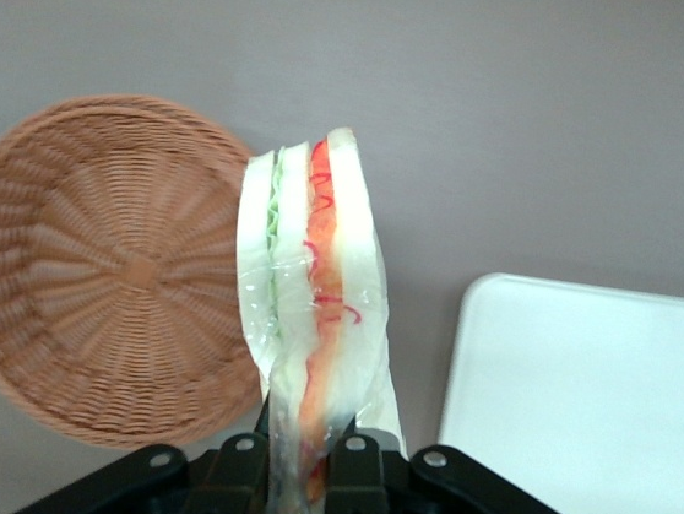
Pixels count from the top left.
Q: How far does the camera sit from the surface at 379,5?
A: 16.2 inches.
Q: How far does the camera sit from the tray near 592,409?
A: 17.7 inches.
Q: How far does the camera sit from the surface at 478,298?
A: 17.3 inches.
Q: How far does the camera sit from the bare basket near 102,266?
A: 16.9 inches.
